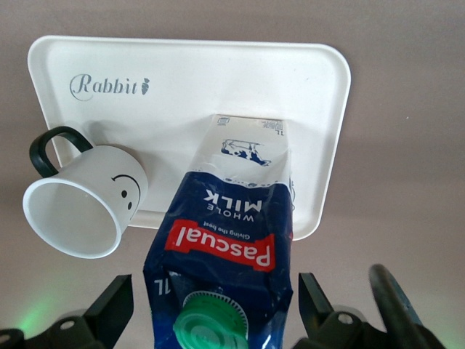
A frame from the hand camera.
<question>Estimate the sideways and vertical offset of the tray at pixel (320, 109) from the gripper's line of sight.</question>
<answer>9.6 centimeters right, 11.0 centimeters up</answer>
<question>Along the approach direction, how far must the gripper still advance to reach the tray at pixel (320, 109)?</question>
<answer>12.0 centimeters</answer>
